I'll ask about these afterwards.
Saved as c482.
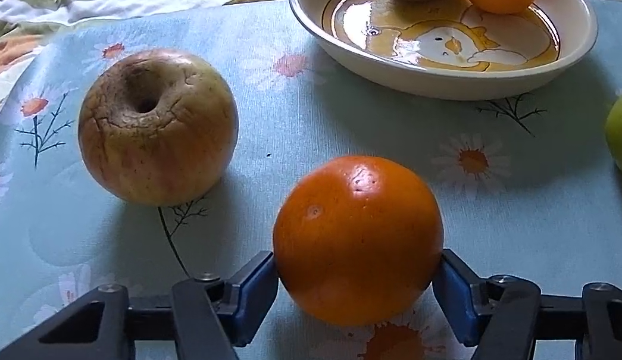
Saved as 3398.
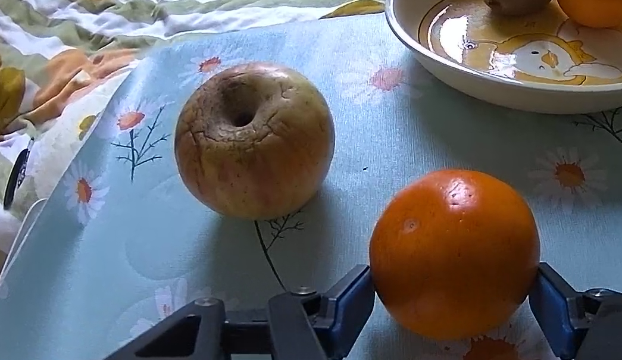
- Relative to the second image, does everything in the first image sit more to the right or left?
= left
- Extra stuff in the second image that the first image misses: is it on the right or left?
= left
